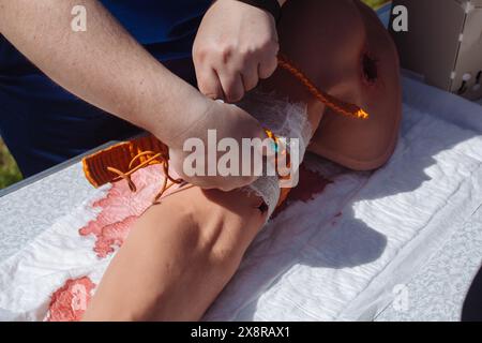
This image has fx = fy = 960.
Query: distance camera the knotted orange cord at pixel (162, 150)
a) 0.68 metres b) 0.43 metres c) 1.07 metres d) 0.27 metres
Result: c)
